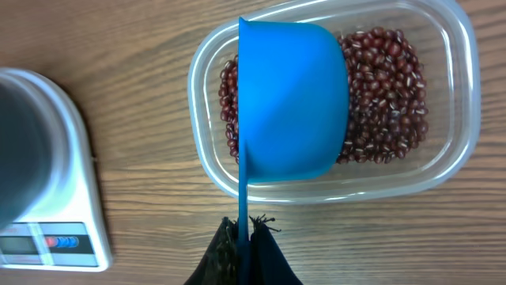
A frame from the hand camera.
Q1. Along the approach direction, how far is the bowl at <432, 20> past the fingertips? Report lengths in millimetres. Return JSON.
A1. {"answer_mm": 89}

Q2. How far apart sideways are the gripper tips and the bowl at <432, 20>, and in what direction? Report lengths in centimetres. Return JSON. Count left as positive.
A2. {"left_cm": -10.3}

